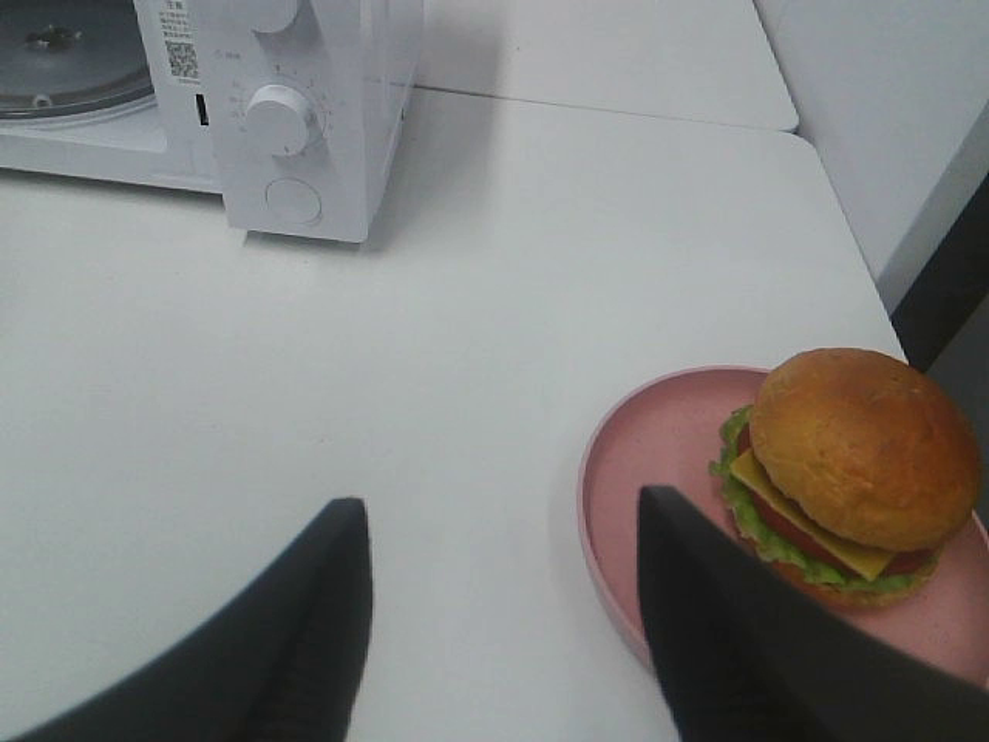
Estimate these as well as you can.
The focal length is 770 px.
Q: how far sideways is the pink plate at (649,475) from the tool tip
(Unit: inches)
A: 3.5 in right to line up with the pink plate at (649,475).
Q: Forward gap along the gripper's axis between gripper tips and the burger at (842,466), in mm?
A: 198 mm ahead.
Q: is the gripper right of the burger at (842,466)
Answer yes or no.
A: no
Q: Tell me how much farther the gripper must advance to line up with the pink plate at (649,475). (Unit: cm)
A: 26.3 cm from the fingertips.
